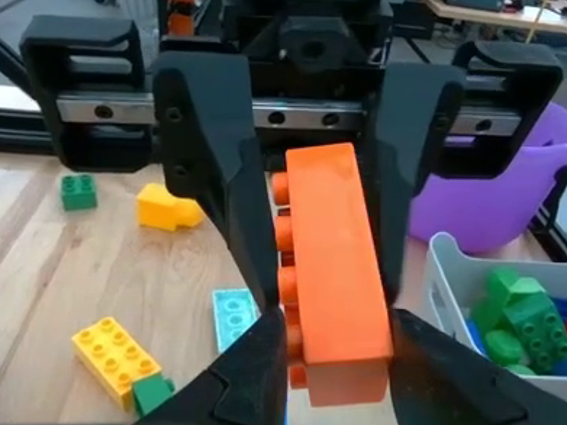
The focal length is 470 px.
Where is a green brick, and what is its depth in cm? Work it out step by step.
Position in the image: (152, 389)
Endpoints: (135, 401), (171, 383)
Size in the image = sqrt((171 - 135)**2 + (401 - 383)**2) = 40 px
Real size ~ 2.4 cm
Depth = focal length * real size / size in the image = 470 * 2.4 / 40 = 28.2 cm
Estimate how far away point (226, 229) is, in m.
0.146
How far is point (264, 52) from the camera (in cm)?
16.7
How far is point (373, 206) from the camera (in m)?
0.139
